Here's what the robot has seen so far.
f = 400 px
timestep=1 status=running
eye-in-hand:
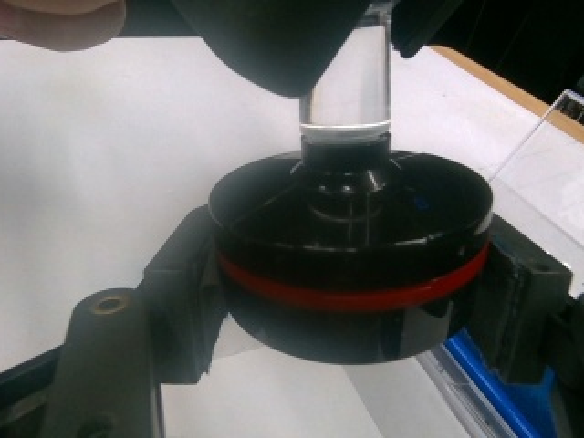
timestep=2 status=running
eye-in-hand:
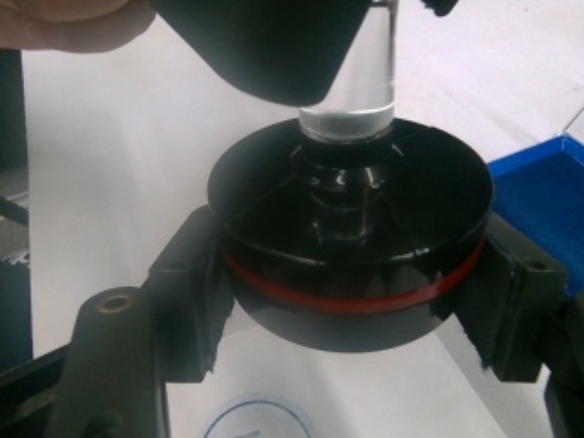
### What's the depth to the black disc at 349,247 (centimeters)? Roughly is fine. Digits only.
7

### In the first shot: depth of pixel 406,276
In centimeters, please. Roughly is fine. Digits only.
7

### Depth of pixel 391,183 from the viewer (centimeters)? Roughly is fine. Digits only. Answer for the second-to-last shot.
8

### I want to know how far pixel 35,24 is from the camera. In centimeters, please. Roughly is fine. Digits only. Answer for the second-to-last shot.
12

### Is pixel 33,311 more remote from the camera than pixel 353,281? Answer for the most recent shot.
yes

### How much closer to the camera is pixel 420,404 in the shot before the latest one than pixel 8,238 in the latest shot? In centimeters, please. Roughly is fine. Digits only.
68

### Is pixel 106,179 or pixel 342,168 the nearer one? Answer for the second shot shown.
pixel 342,168

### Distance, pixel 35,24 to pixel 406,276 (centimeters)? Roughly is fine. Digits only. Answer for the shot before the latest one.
13

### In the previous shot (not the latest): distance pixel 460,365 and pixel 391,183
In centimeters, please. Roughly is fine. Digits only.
12

